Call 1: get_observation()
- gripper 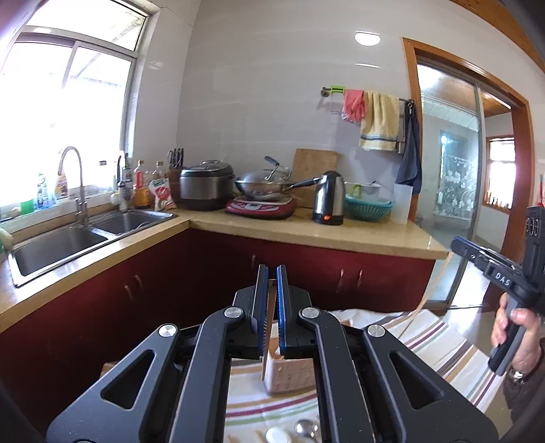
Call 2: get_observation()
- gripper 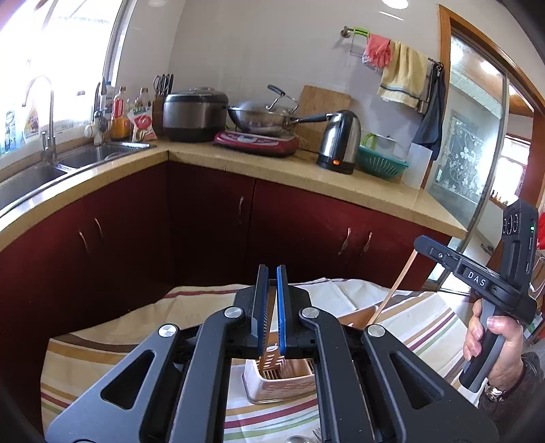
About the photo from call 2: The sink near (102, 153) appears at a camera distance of 71.1 cm.
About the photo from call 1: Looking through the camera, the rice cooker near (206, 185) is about 100.5 cm away.
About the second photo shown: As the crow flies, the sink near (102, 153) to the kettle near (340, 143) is 104.5 cm.
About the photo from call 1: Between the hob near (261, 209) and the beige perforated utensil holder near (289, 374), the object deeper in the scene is the hob.
